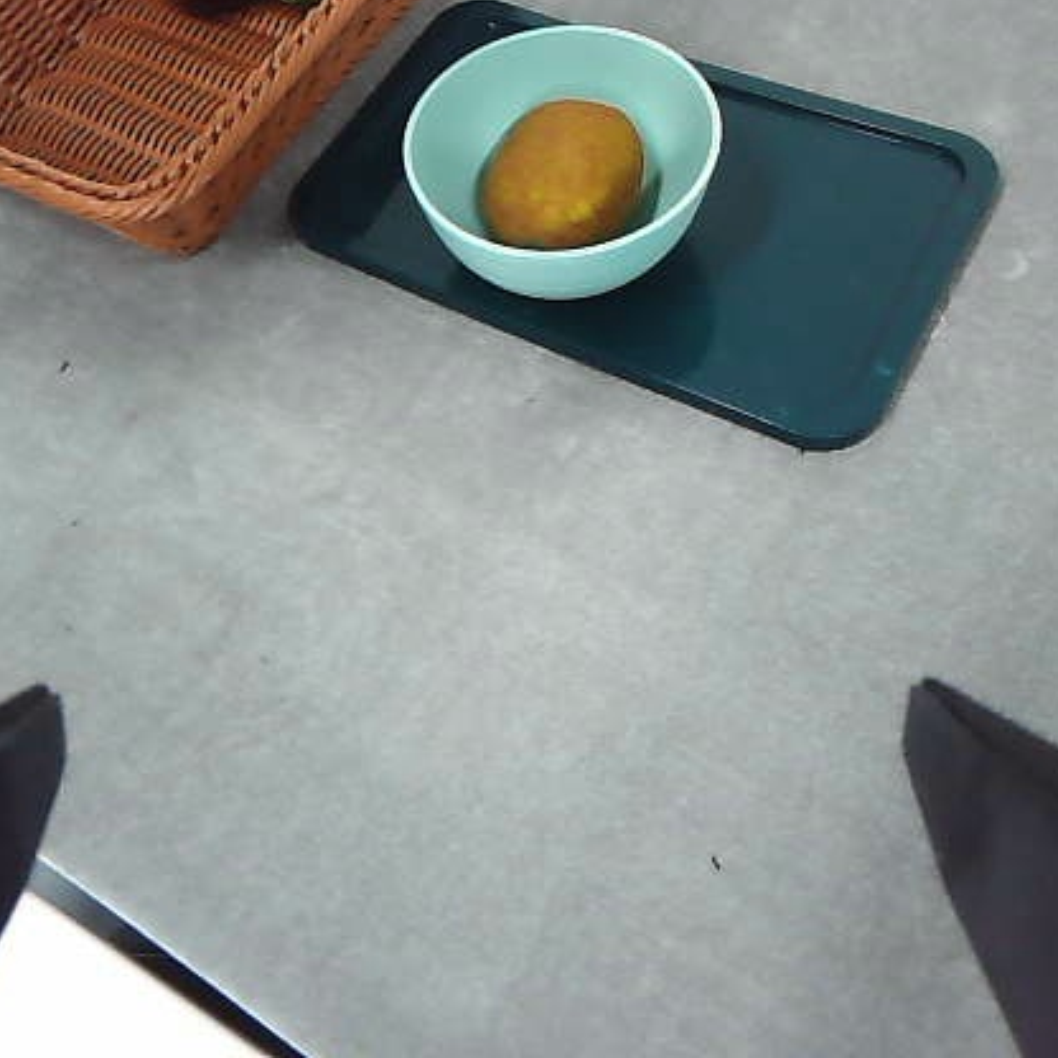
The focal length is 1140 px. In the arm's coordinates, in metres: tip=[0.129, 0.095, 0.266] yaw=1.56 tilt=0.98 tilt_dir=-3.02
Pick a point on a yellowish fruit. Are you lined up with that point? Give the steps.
Yellowish fruit: at (565, 169)
Spot straight below the gripper: (639, 1037)
Gap right in the image ≈ -0.006 m
Gap up in the image ≈ 0.290 m
Image right, in the arm's axes = (cos(yaw), sin(yaw)) = (cos(1.56), sin(1.56)) = (0.011, 1.000)
Image up, in the arm's axes = (-sin(yaw), cos(yaw)) = (-1.000, 0.011)
Move = gap right * image right + gap up * image up = -0.006 * (0.011, 1.000) + 0.290 * (-1.000, 0.011) = (-0.290, -0.003) m
New position = tip + move = (0.129, 0.095) + (-0.290, -0.003) = (-0.161, 0.092) m
Distance to move = sqrt((-0.290)^2 + (-0.003)^2) = 0.290 m
Lined up (within 0.02 m)? 0.290 >= 0.02, so no
